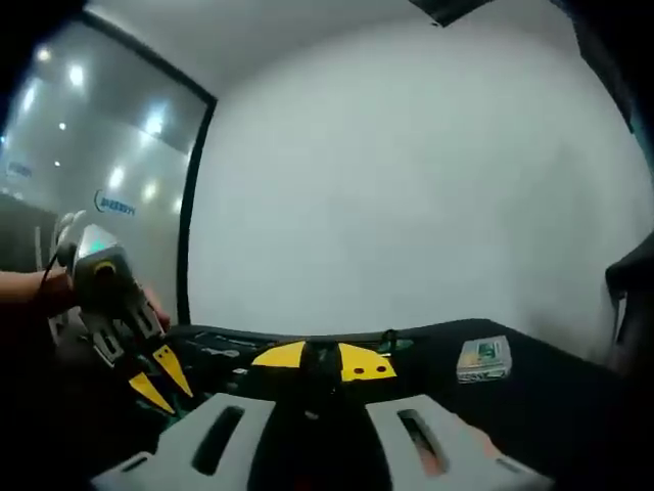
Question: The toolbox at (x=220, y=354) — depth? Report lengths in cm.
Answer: It's about 31.5 cm away.

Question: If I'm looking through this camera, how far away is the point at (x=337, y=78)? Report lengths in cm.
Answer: The camera is 81.6 cm from the point at (x=337, y=78).

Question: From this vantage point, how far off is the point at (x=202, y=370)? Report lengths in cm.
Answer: Close to 22.4 cm.

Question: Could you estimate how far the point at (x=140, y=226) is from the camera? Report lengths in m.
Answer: I'd estimate 0.752 m.

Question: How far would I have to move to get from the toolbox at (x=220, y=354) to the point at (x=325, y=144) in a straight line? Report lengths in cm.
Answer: 75.5 cm or so.

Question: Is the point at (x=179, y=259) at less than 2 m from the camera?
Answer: Yes

